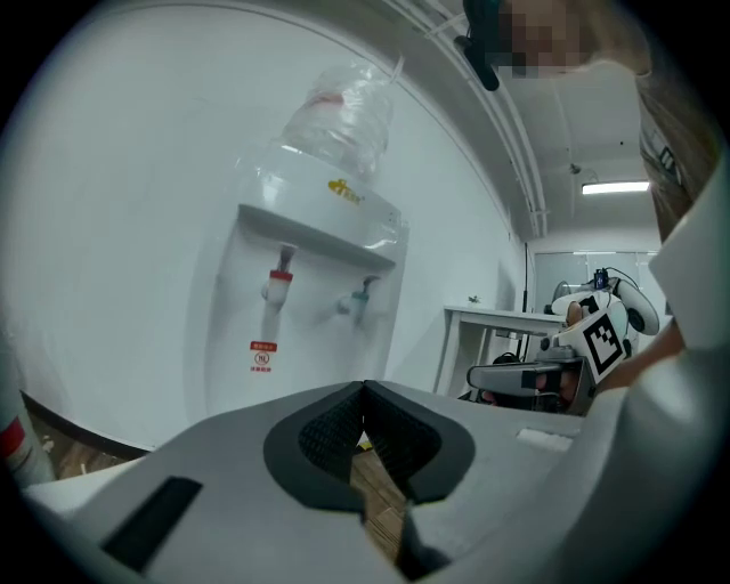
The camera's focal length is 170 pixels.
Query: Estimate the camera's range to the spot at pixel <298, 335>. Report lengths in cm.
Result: 23.4 centimetres
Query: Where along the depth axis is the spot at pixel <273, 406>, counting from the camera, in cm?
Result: 6.3 centimetres
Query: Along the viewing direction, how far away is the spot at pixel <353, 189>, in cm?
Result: 23.8 centimetres
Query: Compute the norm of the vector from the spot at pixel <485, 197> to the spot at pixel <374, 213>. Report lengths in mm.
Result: 1984 millimetres
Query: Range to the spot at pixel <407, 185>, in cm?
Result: 75.1 centimetres
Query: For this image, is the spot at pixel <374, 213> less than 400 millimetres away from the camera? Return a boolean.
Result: true
